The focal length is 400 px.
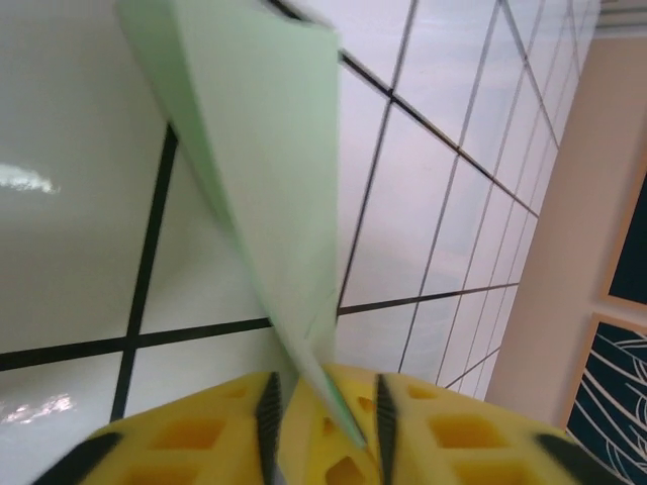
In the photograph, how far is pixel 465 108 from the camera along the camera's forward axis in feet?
0.817

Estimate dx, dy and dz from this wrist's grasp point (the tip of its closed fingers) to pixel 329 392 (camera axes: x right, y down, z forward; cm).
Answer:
(0.1, 1.1, 2.8)

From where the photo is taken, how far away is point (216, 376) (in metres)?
0.133

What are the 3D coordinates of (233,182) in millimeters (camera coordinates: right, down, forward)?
(-26, -18, 118)

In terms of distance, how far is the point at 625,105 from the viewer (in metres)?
0.586

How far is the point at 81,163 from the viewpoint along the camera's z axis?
0.084 metres

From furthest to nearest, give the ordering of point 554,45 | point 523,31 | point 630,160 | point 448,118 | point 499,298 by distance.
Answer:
1. point 630,160
2. point 499,298
3. point 554,45
4. point 523,31
5. point 448,118

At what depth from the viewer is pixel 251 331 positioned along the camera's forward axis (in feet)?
0.464

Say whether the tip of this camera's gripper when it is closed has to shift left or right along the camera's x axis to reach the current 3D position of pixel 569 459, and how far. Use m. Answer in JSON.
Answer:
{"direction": "right", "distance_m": 0.035}

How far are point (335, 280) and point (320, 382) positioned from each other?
59mm

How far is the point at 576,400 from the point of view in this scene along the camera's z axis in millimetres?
602

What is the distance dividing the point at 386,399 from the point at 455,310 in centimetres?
28.9

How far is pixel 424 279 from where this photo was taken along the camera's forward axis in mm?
266

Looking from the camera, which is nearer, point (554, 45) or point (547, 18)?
point (547, 18)

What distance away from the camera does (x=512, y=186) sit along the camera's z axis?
0.400 meters

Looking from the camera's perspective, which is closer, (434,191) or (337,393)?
(337,393)

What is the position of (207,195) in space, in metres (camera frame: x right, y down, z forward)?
(-0.032, -0.014, 0.112)

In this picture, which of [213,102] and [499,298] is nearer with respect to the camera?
[213,102]

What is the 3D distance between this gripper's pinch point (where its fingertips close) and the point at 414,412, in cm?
2.8

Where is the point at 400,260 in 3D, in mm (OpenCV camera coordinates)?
(45, 9, 228)

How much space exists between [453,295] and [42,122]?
1.014 feet

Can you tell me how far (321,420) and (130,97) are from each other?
10.0 cm

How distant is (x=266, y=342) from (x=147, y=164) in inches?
3.16

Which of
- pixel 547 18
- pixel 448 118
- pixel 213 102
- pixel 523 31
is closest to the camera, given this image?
pixel 213 102

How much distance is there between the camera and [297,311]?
0.157 meters

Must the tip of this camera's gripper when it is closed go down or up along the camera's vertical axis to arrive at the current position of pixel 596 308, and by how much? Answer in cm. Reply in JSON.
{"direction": "down", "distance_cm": 6.1}

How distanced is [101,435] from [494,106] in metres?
0.311
